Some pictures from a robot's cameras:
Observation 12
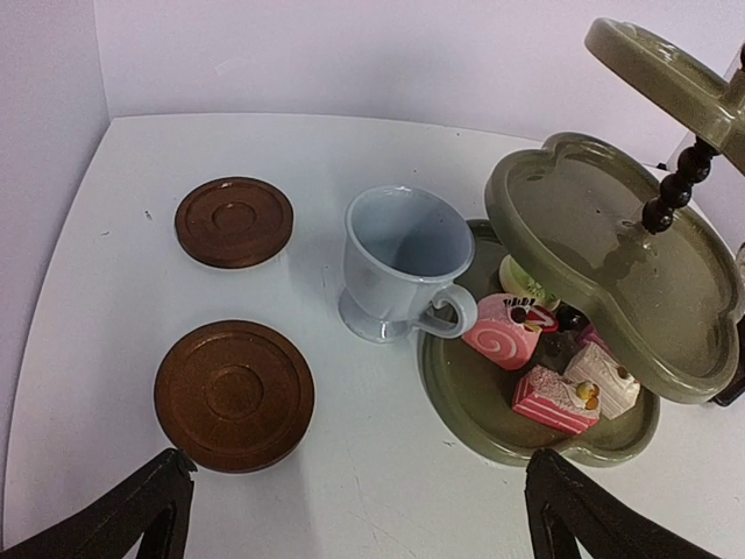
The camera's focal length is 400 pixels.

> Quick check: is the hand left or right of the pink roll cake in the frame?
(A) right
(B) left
B
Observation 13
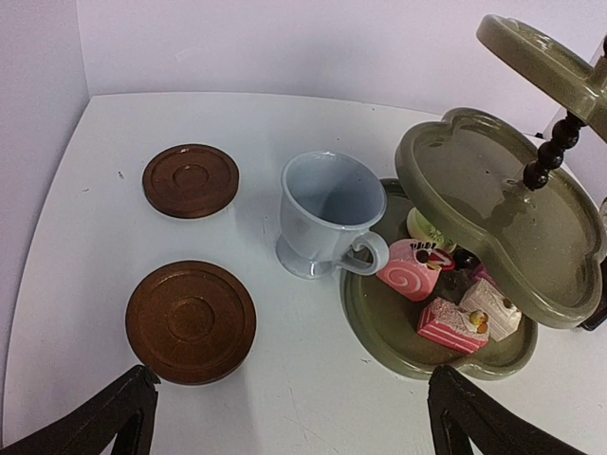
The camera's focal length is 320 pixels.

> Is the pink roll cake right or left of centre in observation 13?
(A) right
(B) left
A
